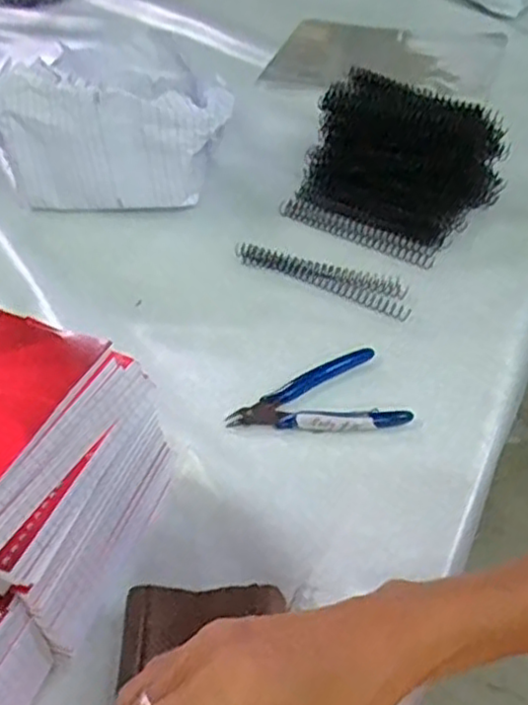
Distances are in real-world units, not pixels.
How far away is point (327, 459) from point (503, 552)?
39.82 inches

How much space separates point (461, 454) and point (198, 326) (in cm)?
23.9

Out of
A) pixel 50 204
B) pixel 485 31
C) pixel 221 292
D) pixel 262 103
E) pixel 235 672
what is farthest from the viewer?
pixel 485 31

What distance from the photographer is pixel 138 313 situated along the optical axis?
61.5 centimetres

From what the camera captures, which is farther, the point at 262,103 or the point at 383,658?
the point at 262,103

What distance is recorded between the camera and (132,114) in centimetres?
62.1

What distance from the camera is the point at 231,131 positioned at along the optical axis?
787 mm

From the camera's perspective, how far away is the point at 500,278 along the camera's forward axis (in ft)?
1.96

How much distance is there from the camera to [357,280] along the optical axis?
0.59 m

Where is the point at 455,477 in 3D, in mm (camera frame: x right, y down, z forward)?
(125, 82, 464)

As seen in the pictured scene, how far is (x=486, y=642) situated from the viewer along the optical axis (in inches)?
11.45

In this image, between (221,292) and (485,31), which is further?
(485,31)

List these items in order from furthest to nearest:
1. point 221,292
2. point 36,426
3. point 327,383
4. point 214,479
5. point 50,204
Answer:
point 50,204, point 221,292, point 327,383, point 214,479, point 36,426

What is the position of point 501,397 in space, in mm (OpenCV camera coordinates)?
(169, 32, 507)

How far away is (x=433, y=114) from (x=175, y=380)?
338 mm

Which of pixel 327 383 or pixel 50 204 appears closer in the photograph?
pixel 327 383

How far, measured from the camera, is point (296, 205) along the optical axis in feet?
2.27

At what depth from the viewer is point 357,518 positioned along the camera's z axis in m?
0.45

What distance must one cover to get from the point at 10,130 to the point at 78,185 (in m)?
0.07

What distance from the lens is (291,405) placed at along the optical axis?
0.52 meters

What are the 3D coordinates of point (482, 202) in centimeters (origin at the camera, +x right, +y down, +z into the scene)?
(19.9, -13.6, 65.8)

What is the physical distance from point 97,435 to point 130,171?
1.180 ft

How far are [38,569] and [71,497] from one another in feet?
0.13
